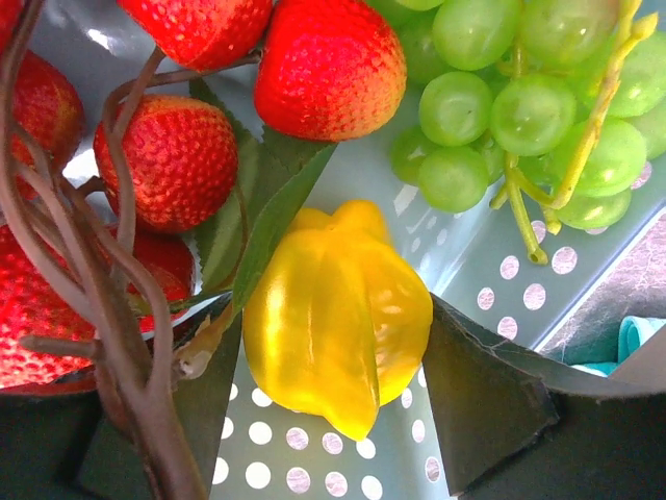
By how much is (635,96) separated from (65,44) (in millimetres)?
141

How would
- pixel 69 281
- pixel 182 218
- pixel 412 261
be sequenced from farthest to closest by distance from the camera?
pixel 412 261 → pixel 182 218 → pixel 69 281

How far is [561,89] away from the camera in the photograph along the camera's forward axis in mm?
87

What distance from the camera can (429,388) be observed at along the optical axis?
130 millimetres

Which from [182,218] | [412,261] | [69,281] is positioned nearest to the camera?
[69,281]

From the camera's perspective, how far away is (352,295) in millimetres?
110

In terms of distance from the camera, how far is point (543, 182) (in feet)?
0.341

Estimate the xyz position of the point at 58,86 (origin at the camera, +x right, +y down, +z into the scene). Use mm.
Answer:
(-68, -41, 100)

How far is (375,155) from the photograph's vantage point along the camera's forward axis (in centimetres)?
13.5

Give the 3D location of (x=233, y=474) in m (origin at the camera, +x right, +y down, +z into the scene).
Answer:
(-0.034, 0.077, 0.139)

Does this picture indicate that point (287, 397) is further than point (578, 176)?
Yes

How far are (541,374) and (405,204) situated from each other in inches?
3.27

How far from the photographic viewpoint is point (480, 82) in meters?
0.095

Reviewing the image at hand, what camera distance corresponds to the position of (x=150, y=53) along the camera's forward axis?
0.113 m

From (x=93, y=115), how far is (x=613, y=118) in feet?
0.448

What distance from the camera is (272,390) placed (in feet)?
0.404

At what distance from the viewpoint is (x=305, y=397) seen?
4.78 inches

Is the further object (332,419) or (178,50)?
(332,419)

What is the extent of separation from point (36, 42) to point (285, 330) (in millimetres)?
104

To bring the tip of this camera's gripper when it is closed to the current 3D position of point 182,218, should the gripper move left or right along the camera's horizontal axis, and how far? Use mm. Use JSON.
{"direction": "left", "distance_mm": 40}

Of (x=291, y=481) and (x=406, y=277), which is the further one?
(x=291, y=481)

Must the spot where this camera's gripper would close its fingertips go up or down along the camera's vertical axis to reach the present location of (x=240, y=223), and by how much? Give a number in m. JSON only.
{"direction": "up", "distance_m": 0.026}

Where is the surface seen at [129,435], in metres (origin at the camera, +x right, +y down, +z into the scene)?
(-0.033, 0.030, 0.066)

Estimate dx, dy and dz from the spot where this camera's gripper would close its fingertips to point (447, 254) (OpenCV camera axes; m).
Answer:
(0.047, -0.016, 0.011)

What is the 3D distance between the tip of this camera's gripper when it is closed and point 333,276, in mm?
38

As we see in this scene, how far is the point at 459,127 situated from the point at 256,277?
0.065 m

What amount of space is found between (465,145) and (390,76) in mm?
27
